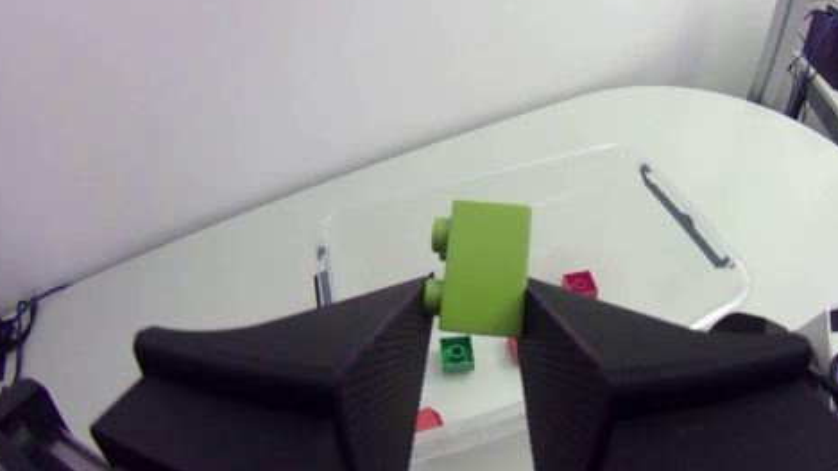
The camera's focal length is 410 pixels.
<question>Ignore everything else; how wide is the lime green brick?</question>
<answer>2.0 centimeters.</answer>
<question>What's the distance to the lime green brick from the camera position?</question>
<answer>9.3 centimeters.</answer>
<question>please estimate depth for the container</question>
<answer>29.7 centimeters.</answer>
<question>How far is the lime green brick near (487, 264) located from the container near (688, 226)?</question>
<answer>26.8 centimeters.</answer>
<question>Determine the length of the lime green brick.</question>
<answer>3.2 centimeters.</answer>
